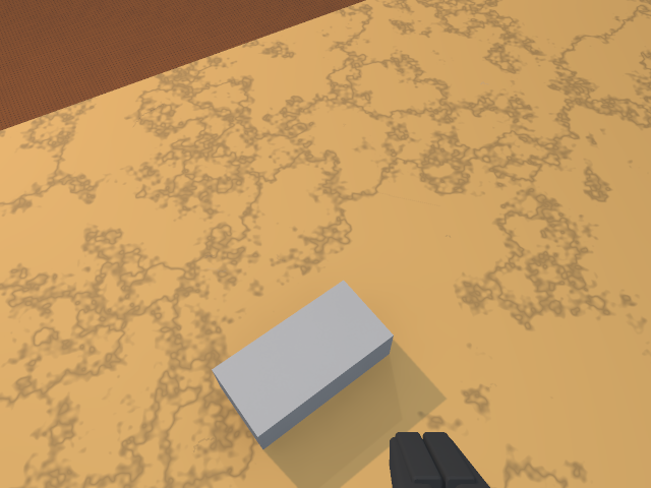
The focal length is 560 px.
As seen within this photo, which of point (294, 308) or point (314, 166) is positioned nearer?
point (294, 308)

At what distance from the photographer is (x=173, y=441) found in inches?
7.31

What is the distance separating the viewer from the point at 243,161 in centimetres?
25.4

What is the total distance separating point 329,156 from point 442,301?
3.41 inches

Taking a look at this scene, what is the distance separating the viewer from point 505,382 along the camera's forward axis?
19.6cm

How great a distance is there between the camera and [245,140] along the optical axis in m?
0.26

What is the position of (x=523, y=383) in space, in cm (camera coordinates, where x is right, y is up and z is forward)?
(6.9, -4.9, 19.6)

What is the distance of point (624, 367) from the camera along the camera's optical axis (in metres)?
0.20

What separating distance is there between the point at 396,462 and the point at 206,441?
0.255 ft

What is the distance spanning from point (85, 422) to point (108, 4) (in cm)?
164.8

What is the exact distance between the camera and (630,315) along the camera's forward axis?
0.689ft

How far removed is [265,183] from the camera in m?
0.25

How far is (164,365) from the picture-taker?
20.0 cm

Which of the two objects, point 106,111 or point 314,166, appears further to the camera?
point 106,111

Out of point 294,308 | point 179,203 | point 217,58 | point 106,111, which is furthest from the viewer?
point 217,58

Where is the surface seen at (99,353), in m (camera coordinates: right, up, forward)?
(-0.082, -0.040, 0.203)

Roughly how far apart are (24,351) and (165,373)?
0.175 ft

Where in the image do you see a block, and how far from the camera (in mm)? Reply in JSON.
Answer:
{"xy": [303, 362], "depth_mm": 183}
